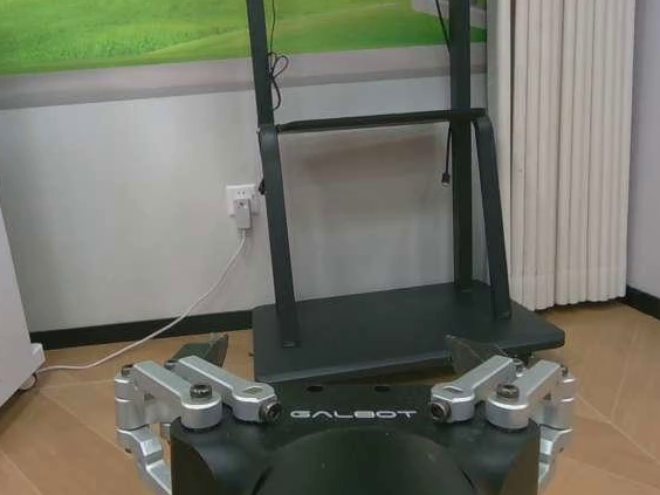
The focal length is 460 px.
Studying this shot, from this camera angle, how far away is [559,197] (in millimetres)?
1271

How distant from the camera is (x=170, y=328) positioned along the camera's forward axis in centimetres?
135.4

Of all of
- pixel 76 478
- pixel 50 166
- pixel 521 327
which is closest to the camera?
pixel 76 478

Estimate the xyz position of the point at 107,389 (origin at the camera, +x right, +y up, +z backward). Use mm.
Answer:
(-523, -333, -1055)

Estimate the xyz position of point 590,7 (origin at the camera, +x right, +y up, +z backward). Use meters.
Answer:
(0.661, 0.611, -1.165)

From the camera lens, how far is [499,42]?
1.17 metres

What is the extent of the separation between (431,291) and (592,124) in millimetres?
625

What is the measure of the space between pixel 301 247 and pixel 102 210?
1.877 feet

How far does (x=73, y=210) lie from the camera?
1.25 m

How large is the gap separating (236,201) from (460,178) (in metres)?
0.62

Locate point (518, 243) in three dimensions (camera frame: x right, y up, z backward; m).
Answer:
(0.520, 0.010, -1.277)

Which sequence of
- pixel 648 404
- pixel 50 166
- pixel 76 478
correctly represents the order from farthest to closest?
pixel 50 166 > pixel 648 404 > pixel 76 478

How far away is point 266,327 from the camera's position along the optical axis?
117.4 centimetres

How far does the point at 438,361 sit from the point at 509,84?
0.74 metres

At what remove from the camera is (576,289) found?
4.374 feet

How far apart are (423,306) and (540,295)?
0.35m

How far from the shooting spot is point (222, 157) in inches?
50.03

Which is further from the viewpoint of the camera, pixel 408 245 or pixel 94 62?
pixel 408 245

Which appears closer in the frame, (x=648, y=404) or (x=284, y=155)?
(x=648, y=404)

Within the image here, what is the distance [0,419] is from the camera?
98.1 centimetres

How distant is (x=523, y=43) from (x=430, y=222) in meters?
0.54

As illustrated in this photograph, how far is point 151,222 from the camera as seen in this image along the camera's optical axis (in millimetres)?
1286

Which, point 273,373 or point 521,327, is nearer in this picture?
point 273,373
